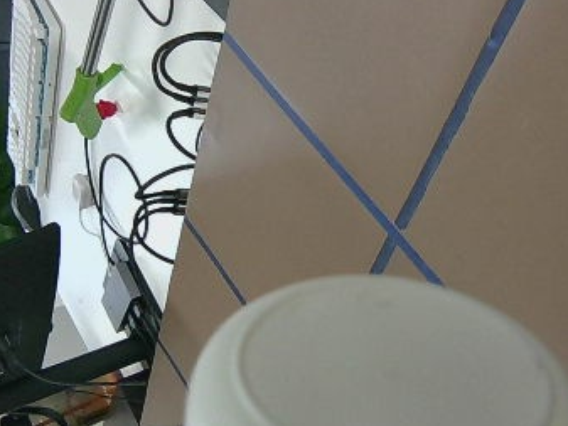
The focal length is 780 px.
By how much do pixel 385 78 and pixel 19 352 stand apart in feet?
2.804

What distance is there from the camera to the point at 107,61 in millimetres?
1068

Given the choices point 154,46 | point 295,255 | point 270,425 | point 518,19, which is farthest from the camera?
point 154,46

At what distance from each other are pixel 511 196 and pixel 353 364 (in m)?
0.357

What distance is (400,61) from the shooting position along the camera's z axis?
0.496 meters

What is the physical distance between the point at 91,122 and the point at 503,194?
705mm

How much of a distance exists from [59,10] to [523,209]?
89.4 centimetres

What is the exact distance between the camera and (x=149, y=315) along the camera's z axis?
1173mm

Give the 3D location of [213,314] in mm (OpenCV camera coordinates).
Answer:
(-76, 108, 848)

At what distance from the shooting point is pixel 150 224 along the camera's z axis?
1031 mm

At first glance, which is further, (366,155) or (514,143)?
(366,155)

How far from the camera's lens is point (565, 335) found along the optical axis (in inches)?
17.86

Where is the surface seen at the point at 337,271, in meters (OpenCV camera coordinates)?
(0.043, 0.047, 0.627)

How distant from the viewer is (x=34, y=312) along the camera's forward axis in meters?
1.111

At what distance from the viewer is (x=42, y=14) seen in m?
1.175

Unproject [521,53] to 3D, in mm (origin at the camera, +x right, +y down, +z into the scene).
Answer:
(128, -86, 417)

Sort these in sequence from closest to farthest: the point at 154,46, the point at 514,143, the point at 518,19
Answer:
the point at 518,19, the point at 514,143, the point at 154,46

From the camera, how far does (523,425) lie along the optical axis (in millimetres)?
110

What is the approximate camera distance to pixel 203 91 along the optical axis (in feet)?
2.614

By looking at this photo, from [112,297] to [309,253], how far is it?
0.691 metres

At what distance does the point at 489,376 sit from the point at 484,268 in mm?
384

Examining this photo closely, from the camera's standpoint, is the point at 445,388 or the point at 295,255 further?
the point at 295,255

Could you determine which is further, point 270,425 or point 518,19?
point 518,19
